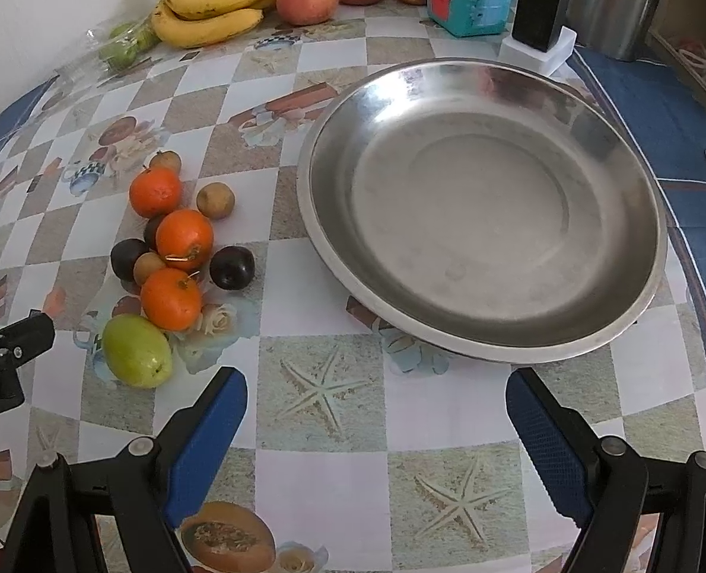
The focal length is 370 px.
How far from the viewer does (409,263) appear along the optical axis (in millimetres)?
205

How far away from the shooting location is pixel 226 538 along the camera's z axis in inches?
5.76

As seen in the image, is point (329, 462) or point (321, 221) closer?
point (329, 462)

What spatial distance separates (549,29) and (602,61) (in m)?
0.142

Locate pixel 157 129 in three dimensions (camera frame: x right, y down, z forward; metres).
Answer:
(-0.189, -0.147, 0.288)

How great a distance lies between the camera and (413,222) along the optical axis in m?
0.217

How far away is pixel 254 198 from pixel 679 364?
12.03 inches

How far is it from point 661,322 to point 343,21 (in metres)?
0.427

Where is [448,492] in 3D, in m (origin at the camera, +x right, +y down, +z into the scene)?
(0.045, 0.100, 0.152)

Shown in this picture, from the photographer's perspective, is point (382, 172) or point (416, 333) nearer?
point (416, 333)

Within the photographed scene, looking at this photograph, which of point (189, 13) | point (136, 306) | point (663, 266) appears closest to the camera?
point (663, 266)

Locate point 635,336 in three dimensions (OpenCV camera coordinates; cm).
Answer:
(17.0, 3.3, 17.0)

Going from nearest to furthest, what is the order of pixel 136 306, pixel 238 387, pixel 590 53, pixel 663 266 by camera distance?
1. pixel 238 387
2. pixel 663 266
3. pixel 136 306
4. pixel 590 53

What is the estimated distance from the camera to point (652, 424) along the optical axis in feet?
0.482

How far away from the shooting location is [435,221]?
21.6 cm

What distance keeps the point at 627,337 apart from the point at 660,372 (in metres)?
0.034

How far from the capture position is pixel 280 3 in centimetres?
31.7

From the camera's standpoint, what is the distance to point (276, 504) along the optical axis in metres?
0.157

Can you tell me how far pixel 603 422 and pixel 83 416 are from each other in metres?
0.317

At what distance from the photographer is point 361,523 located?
0.150 metres

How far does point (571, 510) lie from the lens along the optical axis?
0.059m

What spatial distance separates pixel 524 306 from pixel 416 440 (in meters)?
0.094

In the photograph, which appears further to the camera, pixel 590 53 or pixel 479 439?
pixel 590 53
